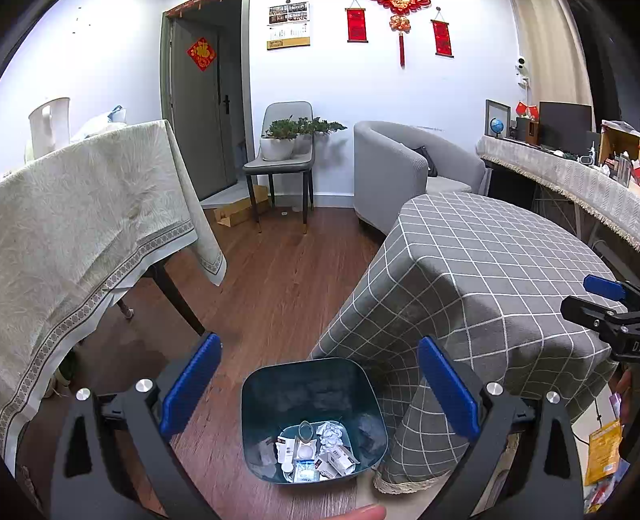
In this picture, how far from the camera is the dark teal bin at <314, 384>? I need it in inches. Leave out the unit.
18.4
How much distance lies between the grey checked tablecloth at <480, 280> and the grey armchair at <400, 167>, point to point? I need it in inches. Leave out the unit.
35.1
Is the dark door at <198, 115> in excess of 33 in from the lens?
yes
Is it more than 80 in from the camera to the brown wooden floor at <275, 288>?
no
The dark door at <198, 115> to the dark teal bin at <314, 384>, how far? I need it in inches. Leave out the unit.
100.0
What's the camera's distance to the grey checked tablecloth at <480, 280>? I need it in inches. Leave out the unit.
9.0
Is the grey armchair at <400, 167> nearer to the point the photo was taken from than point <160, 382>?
no
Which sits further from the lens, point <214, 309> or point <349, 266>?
point <349, 266>
